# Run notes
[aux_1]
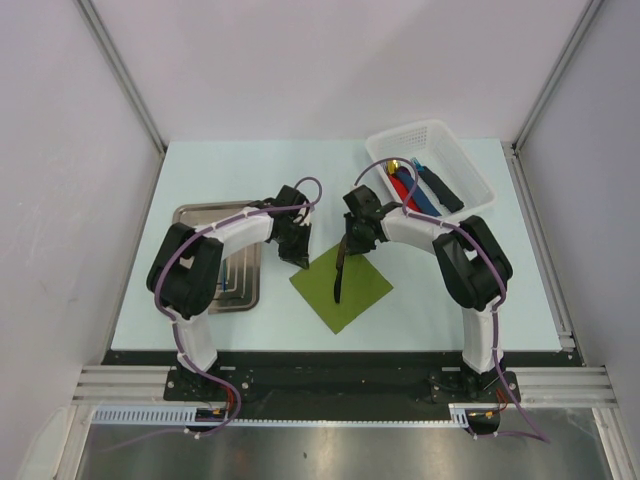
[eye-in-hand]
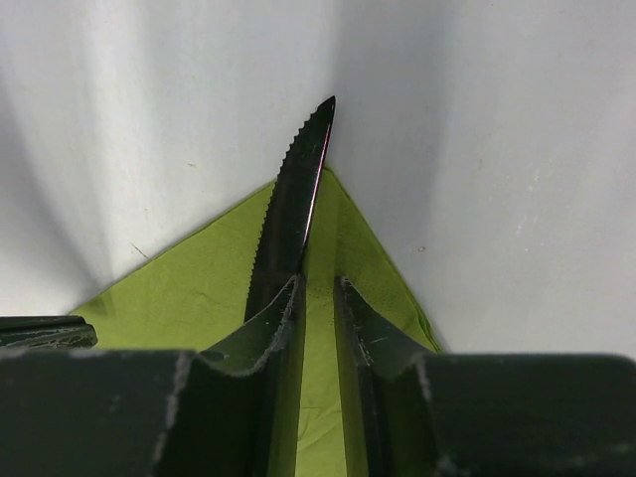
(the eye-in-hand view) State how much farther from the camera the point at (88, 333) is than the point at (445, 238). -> 5.1 cm.
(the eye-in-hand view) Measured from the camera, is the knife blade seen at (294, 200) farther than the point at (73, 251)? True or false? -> False.
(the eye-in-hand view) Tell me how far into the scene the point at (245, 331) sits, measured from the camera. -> 9.3 cm.
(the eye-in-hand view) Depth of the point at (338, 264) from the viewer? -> 14.8 cm.
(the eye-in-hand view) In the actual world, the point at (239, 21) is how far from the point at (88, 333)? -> 15.6 cm.
